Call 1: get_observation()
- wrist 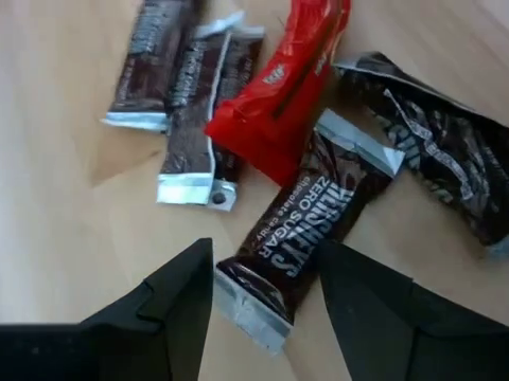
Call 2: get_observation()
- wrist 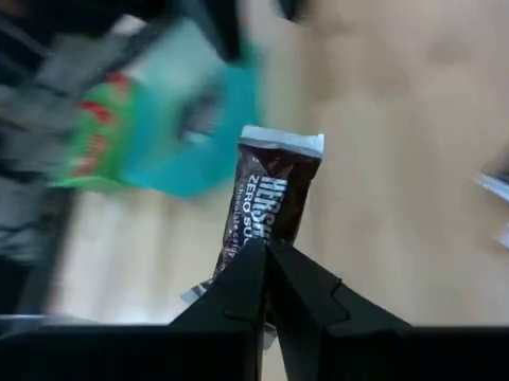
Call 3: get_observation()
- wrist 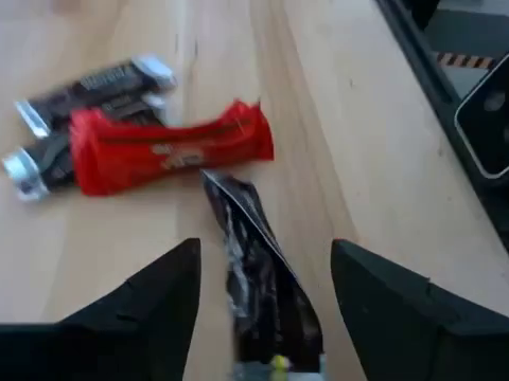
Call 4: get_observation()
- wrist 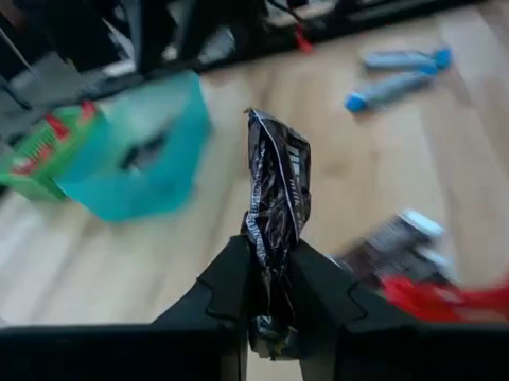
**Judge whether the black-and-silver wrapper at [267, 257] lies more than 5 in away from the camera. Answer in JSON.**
{"value": false}

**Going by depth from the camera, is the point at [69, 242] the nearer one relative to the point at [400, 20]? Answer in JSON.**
{"value": true}

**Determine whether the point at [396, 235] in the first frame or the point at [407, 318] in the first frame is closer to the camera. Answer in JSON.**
{"value": "point at [407, 318] in the first frame"}

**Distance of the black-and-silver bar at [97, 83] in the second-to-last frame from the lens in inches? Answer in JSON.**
{"value_in": 6.9}

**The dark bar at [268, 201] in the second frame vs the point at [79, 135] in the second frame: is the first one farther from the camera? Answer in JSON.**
{"value": false}

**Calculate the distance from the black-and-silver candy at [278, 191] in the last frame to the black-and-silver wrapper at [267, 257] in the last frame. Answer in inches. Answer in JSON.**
{"value_in": 0.8}

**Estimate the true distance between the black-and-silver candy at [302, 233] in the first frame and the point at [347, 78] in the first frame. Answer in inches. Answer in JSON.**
{"value_in": 2.0}

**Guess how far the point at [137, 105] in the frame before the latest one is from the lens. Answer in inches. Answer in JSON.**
{"value_in": 6.6}

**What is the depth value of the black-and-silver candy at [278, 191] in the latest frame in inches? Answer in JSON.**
{"value_in": 4.1}

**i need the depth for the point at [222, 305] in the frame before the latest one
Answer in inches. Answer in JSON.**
{"value_in": 5.0}

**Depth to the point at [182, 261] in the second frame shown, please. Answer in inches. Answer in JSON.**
{"value_in": 12.4}

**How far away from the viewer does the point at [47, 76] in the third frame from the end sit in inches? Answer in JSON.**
{"value_in": 145.0}

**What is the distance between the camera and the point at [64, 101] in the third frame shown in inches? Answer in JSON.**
{"value_in": 6.6}

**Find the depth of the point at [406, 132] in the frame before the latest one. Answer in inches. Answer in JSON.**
{"value_in": 7.3}

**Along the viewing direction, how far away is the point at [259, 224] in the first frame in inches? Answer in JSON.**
{"value_in": 4.6}

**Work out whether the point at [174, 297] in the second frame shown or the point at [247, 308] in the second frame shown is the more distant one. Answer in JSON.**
{"value": "point at [174, 297] in the second frame shown"}

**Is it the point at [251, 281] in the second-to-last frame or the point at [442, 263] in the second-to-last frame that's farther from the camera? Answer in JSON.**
{"value": "point at [442, 263] in the second-to-last frame"}

